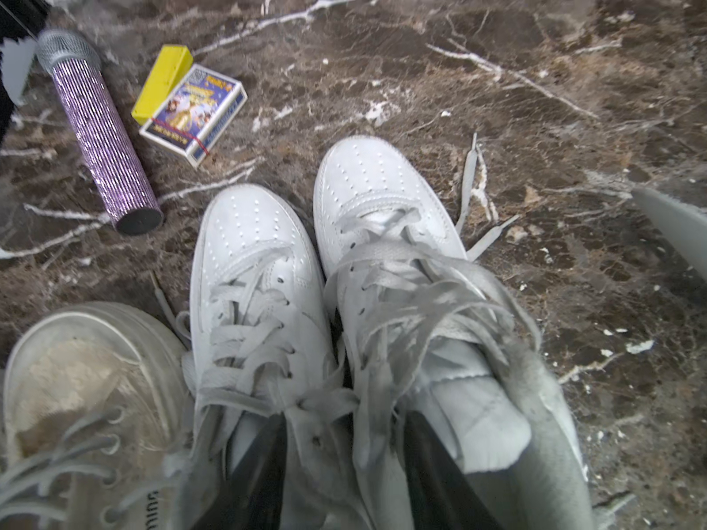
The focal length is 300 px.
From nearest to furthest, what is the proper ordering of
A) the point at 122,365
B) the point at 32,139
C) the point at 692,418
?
the point at 122,365, the point at 692,418, the point at 32,139

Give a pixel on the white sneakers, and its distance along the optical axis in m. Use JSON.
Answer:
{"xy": [337, 275], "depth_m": 0.153}

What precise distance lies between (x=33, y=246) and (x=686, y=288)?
52.7cm

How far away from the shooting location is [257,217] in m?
0.194

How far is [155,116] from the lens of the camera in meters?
0.271

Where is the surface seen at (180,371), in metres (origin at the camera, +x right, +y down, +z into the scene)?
(-0.111, 0.064, 0.188)

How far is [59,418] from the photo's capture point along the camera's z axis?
166 millimetres

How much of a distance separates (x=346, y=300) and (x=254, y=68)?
29.1 cm

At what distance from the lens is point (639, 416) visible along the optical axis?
0.649 ft

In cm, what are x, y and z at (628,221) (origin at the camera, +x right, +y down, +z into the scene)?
(21.0, -3.2, 23.7)

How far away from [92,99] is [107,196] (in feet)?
0.345

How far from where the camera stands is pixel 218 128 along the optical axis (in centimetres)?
27.7

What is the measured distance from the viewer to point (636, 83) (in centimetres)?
27.5

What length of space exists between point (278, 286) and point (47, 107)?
0.373 meters

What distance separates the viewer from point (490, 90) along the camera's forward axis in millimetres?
281

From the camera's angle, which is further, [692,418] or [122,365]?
[692,418]

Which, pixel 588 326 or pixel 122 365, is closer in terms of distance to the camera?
pixel 122 365

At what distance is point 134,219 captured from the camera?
0.232 m
